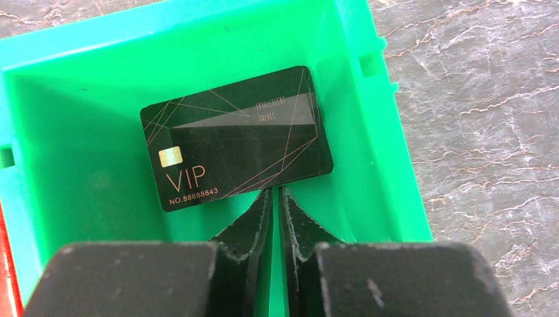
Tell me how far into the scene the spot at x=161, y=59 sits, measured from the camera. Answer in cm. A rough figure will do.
11 centimeters.
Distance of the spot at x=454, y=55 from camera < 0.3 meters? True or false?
True.
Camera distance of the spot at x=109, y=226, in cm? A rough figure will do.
11 centimeters.
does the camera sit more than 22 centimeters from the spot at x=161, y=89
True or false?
False.
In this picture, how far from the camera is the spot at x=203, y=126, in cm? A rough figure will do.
14 centimeters.
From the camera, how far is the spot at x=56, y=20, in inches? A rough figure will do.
7 inches.
